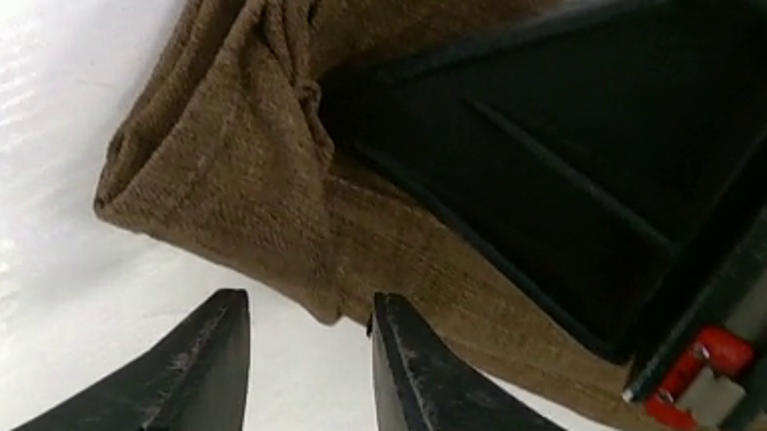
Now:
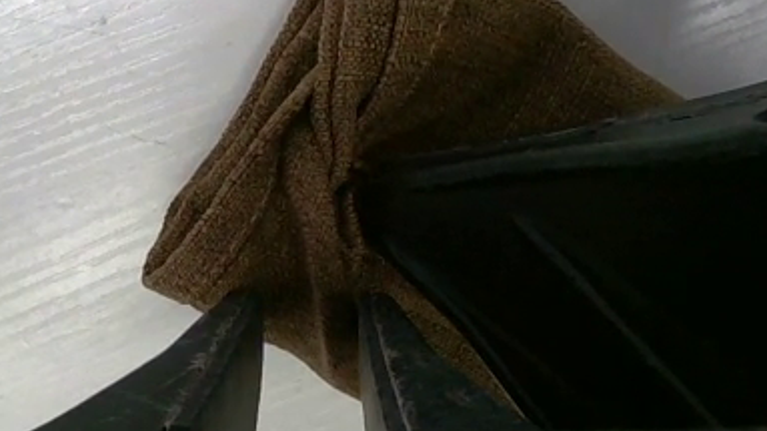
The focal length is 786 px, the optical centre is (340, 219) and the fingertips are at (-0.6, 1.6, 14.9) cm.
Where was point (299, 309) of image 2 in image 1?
[264, 231]
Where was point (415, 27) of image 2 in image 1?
out of view
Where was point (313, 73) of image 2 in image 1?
out of view
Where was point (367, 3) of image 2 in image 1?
out of view
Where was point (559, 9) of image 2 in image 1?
out of view
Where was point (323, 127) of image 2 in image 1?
[280, 39]
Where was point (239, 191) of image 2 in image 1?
[209, 103]
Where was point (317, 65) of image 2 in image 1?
out of view
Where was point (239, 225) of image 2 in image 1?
[208, 139]
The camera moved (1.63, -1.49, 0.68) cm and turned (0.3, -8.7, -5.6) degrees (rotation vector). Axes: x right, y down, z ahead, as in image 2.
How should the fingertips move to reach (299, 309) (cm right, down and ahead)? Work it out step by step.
In image 1: (264, 231)
Lens distortion: small
Without the rotation = (264, 231) rotated by (-0.3, 8.7, 5.6) degrees = (382, 233)
Disparity in x = 382 − 299 = 83 px
Pixels from centre = 382 − 340 = 42 px
Depth = (focal length × move right − pixels from centre × move ahead) ÷ disparity = (786 × 1.63 − 42 × 0.68) ÷ 83 = (1281.18 − 28.56) ÷ 83 = 1252.62 ÷ 83 = 15.1 cm
Right of the camera = (x − centre x) × depth ÷ focal length = (299 − 340) × 15.1 ÷ 786 = -0.8 cm
Down from the camera = (y − centre y) × depth ÷ focal length = (309 − 219) × 15.1 ÷ 786 = 1.7 cm
From the fingertips = (right, down, depth) − fingertips = (-0.8, 1.7, 15.1) − (-0.6, 1.6, 14.9) = (-0.2, 0.1, 0.2) cm
If I closed now, would that point be between the fingertips? yes
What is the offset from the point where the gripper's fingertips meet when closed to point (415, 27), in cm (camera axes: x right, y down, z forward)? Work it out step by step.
In image 1: out of view, so can't triangulate
Depth by eye ≈ 13.7 cm
Right of the camera = (x − centre x) × depth ÷ focal length = (415 − 340) × 13.7 ÷ 786 = 1.3 cm
Down from the camera = (y − centre y) × depth ÷ focal length = (27 − 219) × 13.7 ÷ 786 = -3.3 cm
From the fingertips = (right, down, depth) − fingertips = (1.3, -3.3, 13.7) − (-0.6, 1.6, 14.9) = (1.9, -4.9, -1.2) cm
If I closed now, would that point be between the fingertips? no
